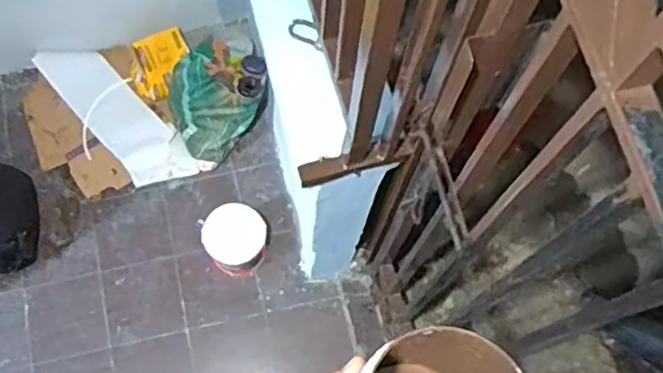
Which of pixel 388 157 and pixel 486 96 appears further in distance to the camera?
pixel 388 157

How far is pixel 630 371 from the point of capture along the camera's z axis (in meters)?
1.98

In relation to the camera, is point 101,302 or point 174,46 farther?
point 174,46

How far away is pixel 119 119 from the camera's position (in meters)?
2.06

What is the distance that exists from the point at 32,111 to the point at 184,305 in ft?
2.75

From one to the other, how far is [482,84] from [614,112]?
33.7cm

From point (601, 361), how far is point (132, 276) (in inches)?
60.87

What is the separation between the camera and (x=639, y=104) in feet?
1.80

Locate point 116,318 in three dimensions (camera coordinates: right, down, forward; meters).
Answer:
(-0.674, 0.411, 1.857)

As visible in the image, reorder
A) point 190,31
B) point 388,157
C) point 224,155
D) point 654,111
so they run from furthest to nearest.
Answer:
point 190,31, point 224,155, point 388,157, point 654,111

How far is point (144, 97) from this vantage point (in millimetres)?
2148

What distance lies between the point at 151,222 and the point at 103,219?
154 mm

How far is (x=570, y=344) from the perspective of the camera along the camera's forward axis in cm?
212.5

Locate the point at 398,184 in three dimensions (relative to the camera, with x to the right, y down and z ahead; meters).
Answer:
(0.142, -0.003, 1.354)

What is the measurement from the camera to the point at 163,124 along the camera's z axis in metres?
2.09

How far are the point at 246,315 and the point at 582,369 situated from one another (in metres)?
1.13

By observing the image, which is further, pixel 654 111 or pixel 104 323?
pixel 104 323

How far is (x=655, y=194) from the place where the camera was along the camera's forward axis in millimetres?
517

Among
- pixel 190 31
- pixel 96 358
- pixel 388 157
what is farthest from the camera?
pixel 190 31

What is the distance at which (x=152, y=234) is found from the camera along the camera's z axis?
6.465ft

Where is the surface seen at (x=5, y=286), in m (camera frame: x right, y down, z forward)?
(-1.000, 0.304, 1.796)

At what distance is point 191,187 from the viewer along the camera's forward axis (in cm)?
203.3

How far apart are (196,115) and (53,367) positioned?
881 mm
